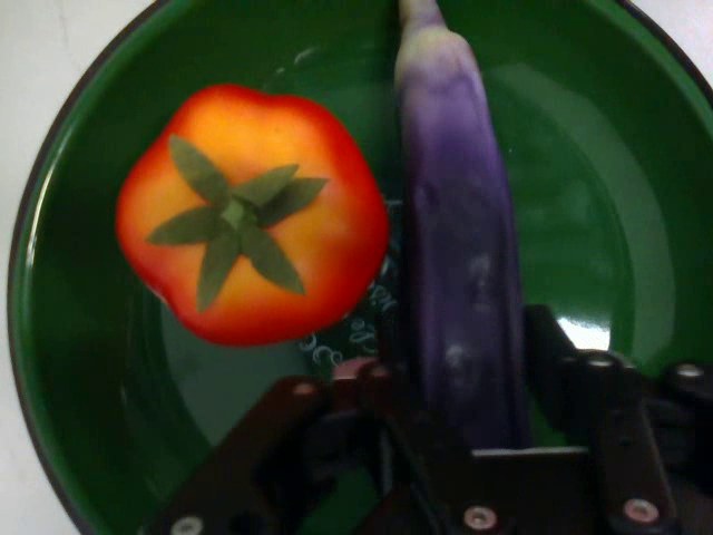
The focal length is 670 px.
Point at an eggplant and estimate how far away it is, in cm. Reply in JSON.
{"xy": [458, 223], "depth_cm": 17.4}
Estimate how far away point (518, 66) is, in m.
0.22
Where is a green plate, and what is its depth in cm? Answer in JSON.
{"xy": [628, 212], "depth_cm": 21.2}
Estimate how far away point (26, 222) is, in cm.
20.0
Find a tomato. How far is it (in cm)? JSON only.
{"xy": [250, 227], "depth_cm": 16.8}
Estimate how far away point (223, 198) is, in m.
0.17
